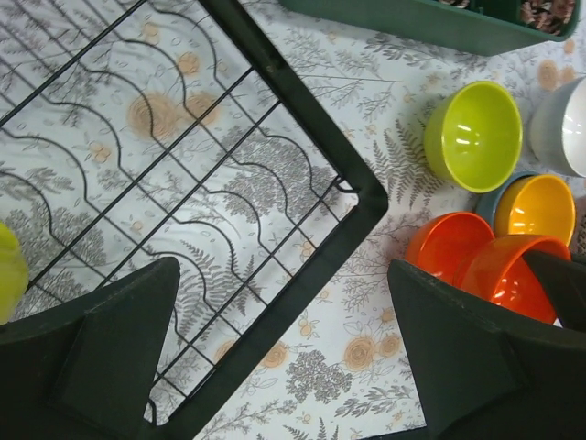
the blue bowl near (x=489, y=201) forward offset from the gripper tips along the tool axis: 20.3 cm.
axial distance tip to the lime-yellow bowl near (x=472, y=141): 24.6 cm.
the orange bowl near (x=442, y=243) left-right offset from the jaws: 17.1 cm right.
